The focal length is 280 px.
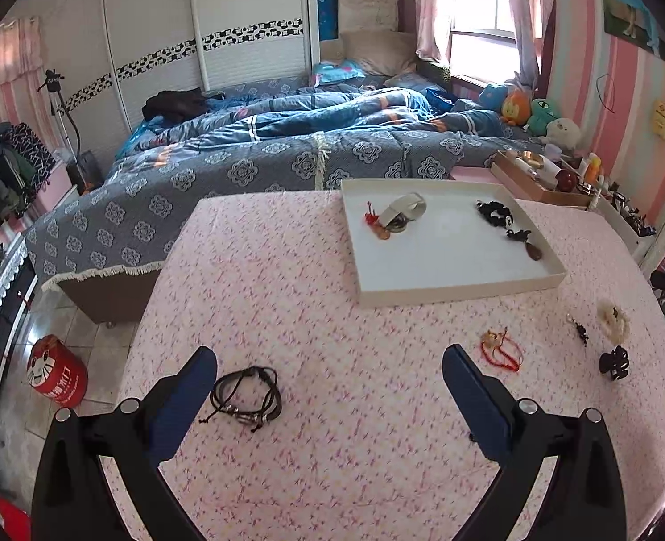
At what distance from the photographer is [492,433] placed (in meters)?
0.063

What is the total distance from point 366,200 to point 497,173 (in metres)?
0.565

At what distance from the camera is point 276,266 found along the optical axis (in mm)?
361

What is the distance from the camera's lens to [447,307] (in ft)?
1.031

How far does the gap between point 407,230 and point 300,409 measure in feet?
0.962

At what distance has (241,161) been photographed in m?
0.673

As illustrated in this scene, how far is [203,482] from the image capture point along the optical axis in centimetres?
18.0

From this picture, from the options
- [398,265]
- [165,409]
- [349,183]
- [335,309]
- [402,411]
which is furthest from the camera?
[349,183]

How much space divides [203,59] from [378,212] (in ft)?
8.213

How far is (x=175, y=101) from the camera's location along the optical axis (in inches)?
61.50

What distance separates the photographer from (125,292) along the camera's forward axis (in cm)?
88.2

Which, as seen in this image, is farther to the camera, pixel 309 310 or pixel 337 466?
pixel 309 310

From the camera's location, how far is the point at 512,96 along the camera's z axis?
0.995 meters

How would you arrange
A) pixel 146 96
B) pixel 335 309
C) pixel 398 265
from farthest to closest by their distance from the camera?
pixel 146 96 → pixel 398 265 → pixel 335 309

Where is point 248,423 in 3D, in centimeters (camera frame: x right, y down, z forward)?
(-7.9, 14.5, 22.3)

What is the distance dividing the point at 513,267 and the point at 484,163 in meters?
0.571

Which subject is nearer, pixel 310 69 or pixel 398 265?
pixel 398 265

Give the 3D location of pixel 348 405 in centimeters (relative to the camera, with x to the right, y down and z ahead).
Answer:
(1.6, 12.8, 24.1)

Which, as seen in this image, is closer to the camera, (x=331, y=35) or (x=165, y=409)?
(x=165, y=409)

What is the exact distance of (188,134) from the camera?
1.272 meters

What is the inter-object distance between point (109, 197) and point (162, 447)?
2.974ft

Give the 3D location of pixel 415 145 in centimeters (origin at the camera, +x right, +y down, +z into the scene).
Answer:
(24.3, -36.4, 72.1)

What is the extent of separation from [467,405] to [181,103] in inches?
90.57
